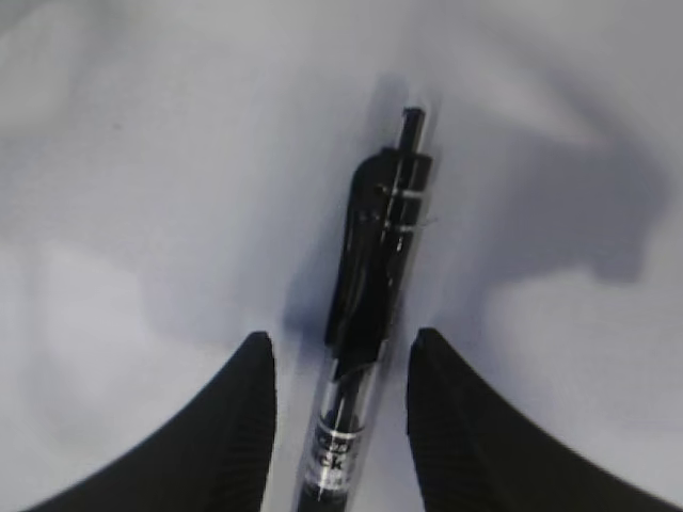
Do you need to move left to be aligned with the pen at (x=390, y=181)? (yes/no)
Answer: No
